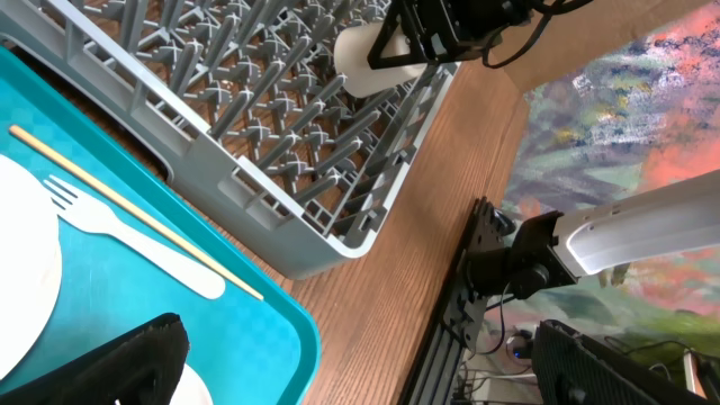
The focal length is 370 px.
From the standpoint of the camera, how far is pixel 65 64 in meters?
0.27

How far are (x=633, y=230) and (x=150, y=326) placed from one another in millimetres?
413

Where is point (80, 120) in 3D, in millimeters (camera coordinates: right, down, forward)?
(-228, -67, 293)

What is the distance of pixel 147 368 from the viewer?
79mm

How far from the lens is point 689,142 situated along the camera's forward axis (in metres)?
0.78

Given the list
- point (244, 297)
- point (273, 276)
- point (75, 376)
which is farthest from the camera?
point (273, 276)

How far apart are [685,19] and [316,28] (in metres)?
0.70

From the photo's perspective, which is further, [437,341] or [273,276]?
[437,341]

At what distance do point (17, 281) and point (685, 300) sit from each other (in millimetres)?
1188

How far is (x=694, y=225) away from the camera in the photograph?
0.32m

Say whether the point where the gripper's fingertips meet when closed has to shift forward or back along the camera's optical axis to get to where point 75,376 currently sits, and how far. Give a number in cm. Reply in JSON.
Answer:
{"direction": "back", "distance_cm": 3.4}

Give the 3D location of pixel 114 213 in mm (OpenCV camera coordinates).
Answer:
(-204, 8, 300)

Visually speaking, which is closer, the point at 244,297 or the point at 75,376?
the point at 75,376

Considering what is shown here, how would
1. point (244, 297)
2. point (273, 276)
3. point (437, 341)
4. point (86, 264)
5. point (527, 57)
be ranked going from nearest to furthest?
point (86, 264), point (244, 297), point (273, 276), point (437, 341), point (527, 57)

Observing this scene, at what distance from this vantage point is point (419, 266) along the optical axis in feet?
1.66

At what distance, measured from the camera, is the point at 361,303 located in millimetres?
430

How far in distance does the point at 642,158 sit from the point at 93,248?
1047mm

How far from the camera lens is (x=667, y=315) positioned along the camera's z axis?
0.91 meters

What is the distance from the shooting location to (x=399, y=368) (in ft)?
1.43

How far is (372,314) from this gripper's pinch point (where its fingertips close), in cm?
35.4

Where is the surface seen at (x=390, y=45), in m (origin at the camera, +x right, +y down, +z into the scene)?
(0.028, -0.149, 0.344)

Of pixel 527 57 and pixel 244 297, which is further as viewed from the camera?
pixel 527 57

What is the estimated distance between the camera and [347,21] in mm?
523

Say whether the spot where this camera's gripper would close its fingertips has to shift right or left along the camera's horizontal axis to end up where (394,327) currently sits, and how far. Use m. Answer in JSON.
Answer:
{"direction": "right", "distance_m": 0.042}

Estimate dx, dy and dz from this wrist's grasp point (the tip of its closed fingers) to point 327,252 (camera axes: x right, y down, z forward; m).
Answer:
(-0.028, 0.008, 0.219)

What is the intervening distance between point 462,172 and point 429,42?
34.8 centimetres

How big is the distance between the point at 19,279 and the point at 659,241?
0.51 meters
